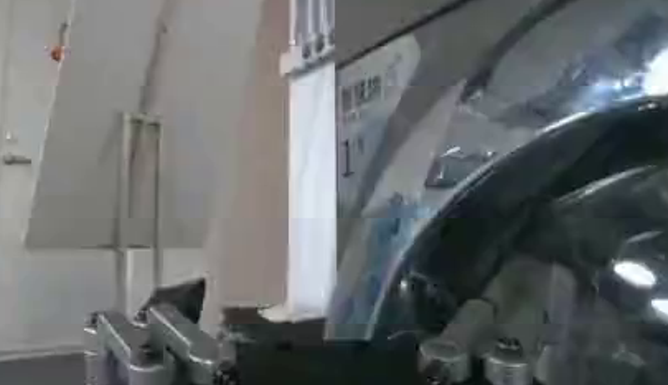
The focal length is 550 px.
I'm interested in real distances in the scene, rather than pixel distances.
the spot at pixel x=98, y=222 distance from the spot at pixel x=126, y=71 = 42 cm
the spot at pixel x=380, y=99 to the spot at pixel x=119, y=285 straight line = 125 cm
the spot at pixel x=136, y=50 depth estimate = 140 cm
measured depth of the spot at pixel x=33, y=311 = 297 cm
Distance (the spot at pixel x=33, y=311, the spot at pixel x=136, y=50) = 221 cm
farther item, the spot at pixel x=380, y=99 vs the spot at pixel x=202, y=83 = The spot at pixel x=202, y=83
